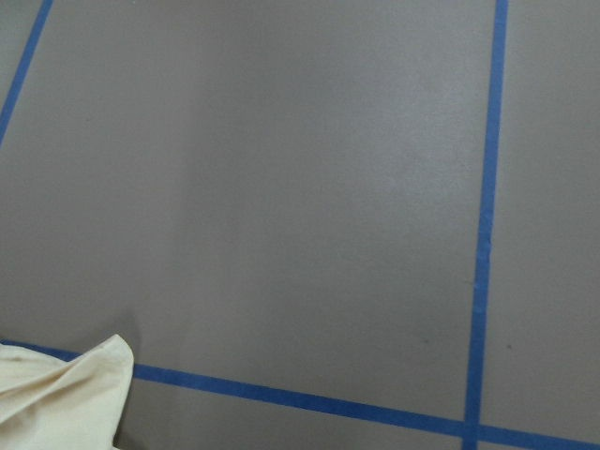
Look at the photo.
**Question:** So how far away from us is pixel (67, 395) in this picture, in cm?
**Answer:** approximately 30.3 cm

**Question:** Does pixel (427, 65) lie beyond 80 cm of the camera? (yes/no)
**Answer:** no

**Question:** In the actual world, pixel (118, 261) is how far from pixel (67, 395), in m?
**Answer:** approximately 0.099 m

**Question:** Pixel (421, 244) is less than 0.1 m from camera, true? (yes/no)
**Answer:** no

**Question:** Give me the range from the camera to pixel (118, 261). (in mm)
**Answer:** approximately 328 mm

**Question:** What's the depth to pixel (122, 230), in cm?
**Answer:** approximately 33.4 cm

